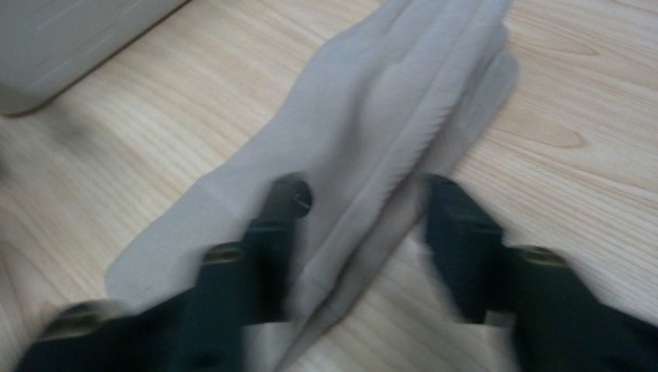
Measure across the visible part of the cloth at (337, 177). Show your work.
Real size ≈ 8.5 cm
Edge pixels: (275, 117), (401, 239)
Size in pixels = sqrt((401 - 275)^2 + (239 - 117)^2) = 175 px
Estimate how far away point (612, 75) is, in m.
0.18
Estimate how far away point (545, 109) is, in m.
0.18
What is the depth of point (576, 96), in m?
0.18
